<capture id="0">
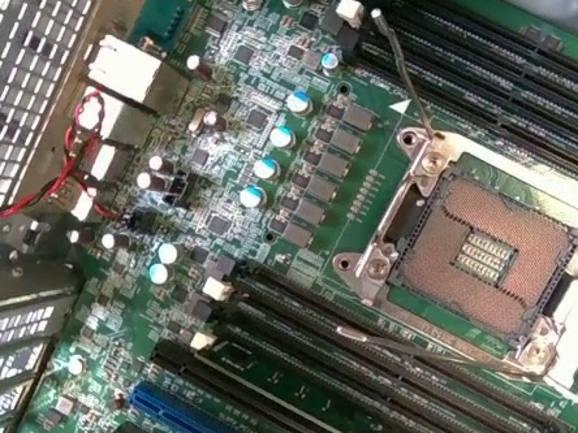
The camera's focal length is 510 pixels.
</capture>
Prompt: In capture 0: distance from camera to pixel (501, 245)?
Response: 19.4 cm

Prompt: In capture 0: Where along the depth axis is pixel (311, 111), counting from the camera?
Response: 21.0 cm

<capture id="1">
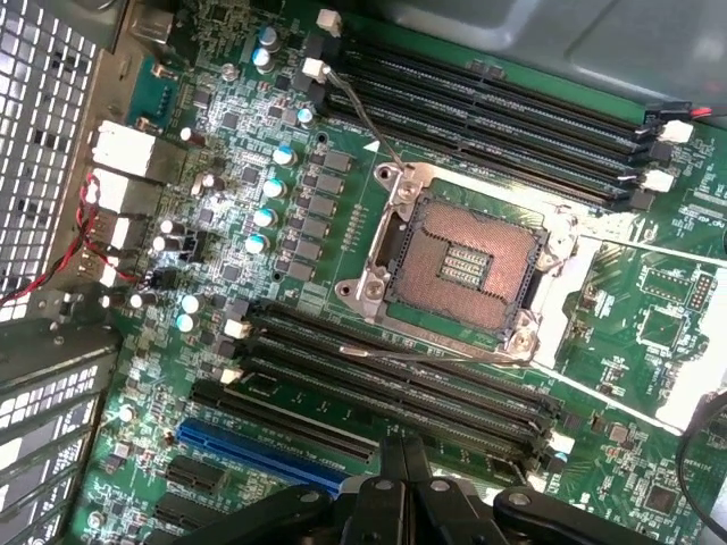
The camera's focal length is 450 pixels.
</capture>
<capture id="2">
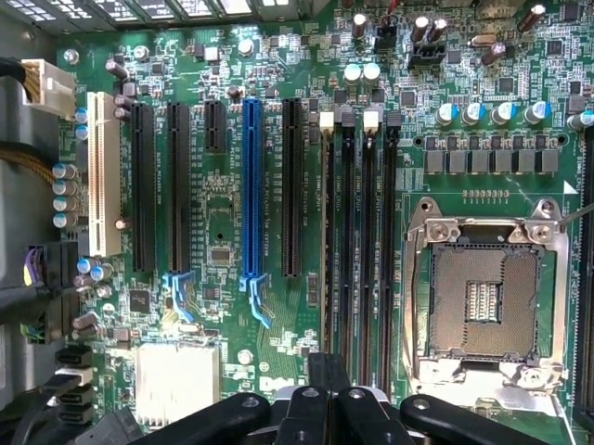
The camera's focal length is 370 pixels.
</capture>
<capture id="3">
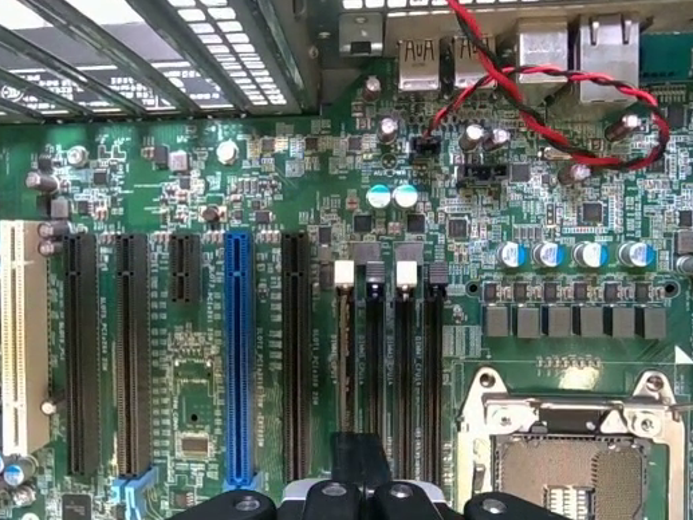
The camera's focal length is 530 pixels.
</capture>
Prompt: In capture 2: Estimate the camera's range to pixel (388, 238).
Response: 18.4 cm

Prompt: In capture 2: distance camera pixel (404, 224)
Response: 18.5 cm

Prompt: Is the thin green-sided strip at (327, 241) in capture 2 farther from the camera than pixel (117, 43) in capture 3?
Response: Yes

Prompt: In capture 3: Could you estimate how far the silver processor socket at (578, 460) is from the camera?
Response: 19.0 cm

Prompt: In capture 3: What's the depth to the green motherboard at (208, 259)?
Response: 19.4 cm

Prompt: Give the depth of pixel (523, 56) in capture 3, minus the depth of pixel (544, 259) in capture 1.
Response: -4.0 cm

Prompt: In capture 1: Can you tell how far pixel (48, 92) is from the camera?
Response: 15.5 cm

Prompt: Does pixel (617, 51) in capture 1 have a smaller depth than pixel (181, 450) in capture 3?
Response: Yes

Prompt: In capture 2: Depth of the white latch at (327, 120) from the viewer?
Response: 16.9 cm

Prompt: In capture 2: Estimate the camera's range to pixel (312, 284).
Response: 19.2 cm

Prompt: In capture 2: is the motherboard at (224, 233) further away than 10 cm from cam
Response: Yes

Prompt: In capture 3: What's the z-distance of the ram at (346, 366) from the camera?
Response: 19.0 cm

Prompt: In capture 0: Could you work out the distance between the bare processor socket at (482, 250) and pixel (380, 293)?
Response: 4.4 cm

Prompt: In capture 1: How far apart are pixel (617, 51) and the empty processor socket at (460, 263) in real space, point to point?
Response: 10.0 cm

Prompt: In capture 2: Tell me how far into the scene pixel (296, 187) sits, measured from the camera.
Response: 18.7 cm

